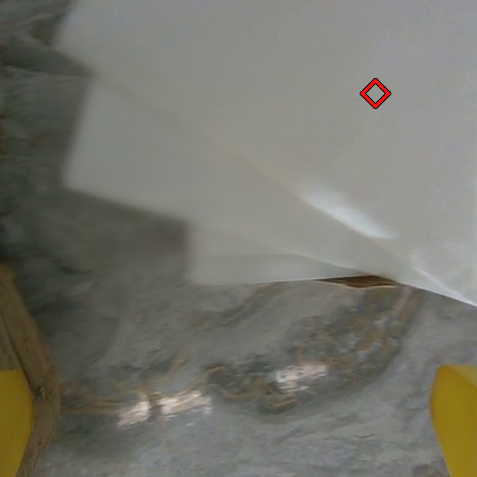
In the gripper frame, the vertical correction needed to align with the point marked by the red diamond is 4.6 cm up.
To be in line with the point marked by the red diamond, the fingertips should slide 4.9 cm right.
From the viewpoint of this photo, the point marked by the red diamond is 15.0 cm away.
